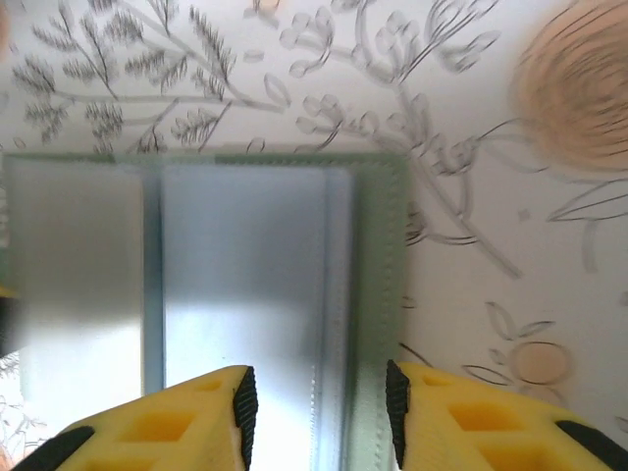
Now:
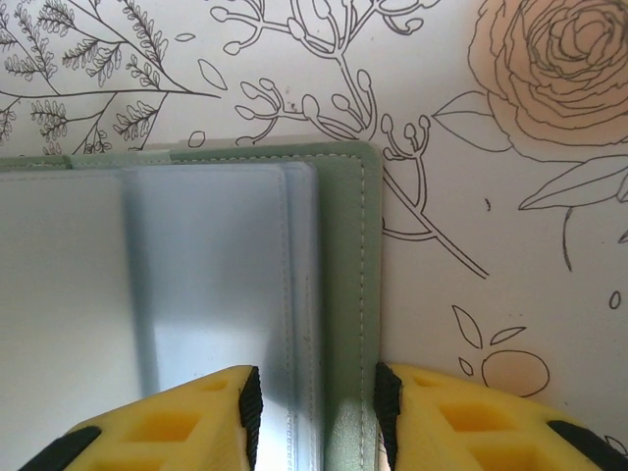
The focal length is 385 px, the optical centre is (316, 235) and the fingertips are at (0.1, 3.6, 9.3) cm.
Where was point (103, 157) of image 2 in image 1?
[149, 157]
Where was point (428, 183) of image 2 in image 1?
[471, 196]
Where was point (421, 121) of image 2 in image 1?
[468, 142]
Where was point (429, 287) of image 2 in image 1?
[467, 284]
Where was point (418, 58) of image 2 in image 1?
[470, 89]
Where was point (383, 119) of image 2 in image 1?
[434, 139]
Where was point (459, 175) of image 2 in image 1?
[499, 189]
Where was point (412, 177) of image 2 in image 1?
[457, 189]
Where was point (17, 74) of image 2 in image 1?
[75, 76]
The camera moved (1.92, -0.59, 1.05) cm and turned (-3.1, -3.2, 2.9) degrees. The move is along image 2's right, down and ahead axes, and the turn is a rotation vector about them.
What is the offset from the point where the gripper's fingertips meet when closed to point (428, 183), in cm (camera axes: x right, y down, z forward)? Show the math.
Same point in image 1: (471, 196)
Lens distortion: small
Without the rotation = (471, 196) rotated by (3.1, 3.2, -2.9) degrees = (495, 165)
Shift in x = 495 - 428 = 67 px
Pixels from centre = 495 - 316 = 179 px
Depth = (focal length * move right - pixels from centre * move ahead) / shift = (385 * 1.92 - 179 * 1.05) / 67 = (739.2 - 187.95) / 67 = 551.25 / 67 = 8.2 cm
Right of the camera = (x - centre x) * depth / focal length = (428 - 316) * 8.2 / 385 = 2.4 cm
Down from the camera = (y - centre y) * depth / focal length = (183 - 235) * 8.2 / 385 = -1.1 cm
Offset = (right, down, depth) - fingertips = (2.4, -1.1, 8.2) - (0.1, 3.6, 9.3) = (2.3, -4.7, -1.1) cm
Between the fingers? no
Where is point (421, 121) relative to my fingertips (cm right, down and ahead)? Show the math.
Same point in image 1: (468, 142)
Lens distortion: small
Without the rotation = (468, 142) rotated by (3.1, 3.2, -2.9) degrees = (490, 109)
Shift in x = 490 - 421 = 69 px
Pixels from centre = 490 - 316 = 174 px
Depth = (focal length * move right - pixels from centre * move ahead) / shift = (385 * 1.92 - 174 * 1.05) / 69 = (739.2 - 182.7) / 69 = 556.5 / 69 = 8.1 cm
Right of the camera = (x - centre x) * depth / focal length = (421 - 316) * 8.1 / 385 = 2.2 cm
Down from the camera = (y - centre y) * depth / focal length = (121 - 235) * 8.1 / 385 = -2.4 cm
Offset = (right, down, depth) - fingertips = (2.2, -2.4, 8.1) - (0.1, 3.6, 9.3) = (2.1, -6.0, -1.2) cm
Between the fingers? no
